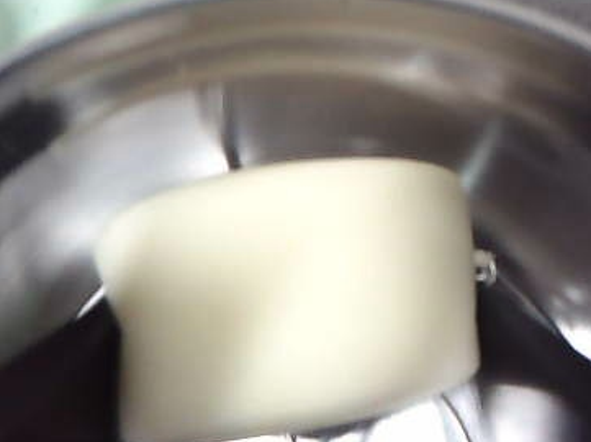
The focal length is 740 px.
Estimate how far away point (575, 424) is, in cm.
8.1
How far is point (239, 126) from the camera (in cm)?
10.8
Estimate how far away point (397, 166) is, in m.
0.103
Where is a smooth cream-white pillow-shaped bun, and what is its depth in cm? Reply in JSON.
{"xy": [295, 297], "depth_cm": 9.6}
